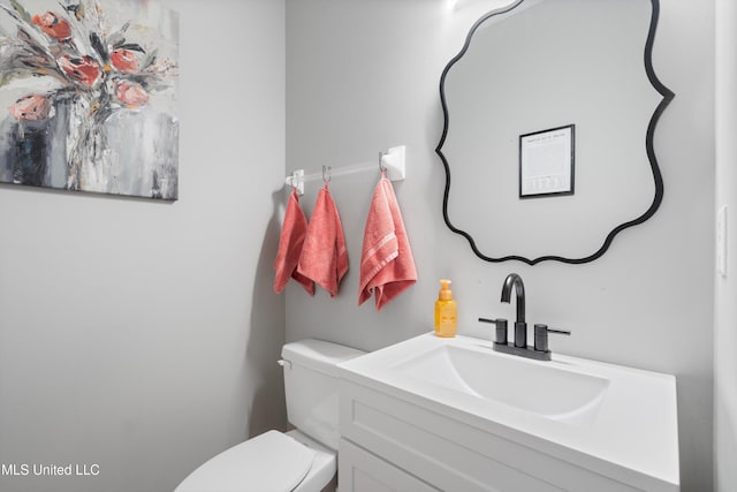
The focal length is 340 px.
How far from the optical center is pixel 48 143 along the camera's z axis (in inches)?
42.8

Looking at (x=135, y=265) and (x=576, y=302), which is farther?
(x=135, y=265)

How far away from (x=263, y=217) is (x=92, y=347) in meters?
0.82

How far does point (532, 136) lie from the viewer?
0.97m

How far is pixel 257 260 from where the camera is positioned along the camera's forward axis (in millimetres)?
1632

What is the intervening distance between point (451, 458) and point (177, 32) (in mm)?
1709

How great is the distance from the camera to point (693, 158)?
2.48 ft

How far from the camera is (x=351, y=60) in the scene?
1.44 metres

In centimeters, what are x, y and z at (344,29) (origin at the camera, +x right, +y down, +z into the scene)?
(-10, -94, 147)

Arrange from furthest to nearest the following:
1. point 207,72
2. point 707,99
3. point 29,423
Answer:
point 207,72
point 29,423
point 707,99

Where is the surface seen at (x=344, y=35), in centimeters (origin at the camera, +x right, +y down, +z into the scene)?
(-10, -91, 147)

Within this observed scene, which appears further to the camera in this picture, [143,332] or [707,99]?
[143,332]

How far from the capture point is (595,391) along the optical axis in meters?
0.76

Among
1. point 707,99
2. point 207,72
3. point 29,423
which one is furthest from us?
point 207,72

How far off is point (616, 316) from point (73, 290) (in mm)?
1646

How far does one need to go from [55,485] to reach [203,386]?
0.50 meters

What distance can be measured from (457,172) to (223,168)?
1.02 m

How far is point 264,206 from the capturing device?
1.66 metres

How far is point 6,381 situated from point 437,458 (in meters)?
1.30

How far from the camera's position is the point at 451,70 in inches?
44.5

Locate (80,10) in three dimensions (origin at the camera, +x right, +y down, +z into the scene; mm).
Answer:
(-973, -792, 1146)

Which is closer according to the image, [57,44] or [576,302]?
[576,302]

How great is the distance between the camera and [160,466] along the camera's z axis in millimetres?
1334
